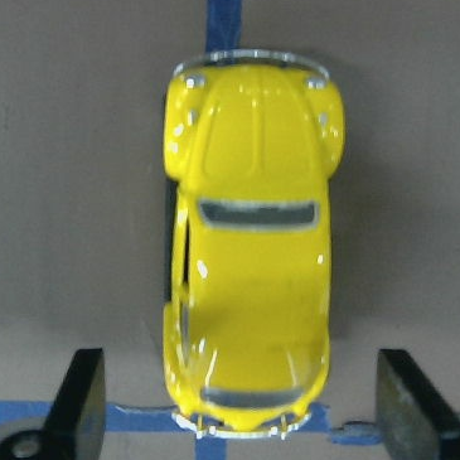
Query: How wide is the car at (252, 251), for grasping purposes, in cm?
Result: About 4.0 centimeters.
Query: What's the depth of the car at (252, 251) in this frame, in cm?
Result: 13.9 centimeters, roughly.
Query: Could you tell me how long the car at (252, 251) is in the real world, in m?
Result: About 0.104 meters, I think.
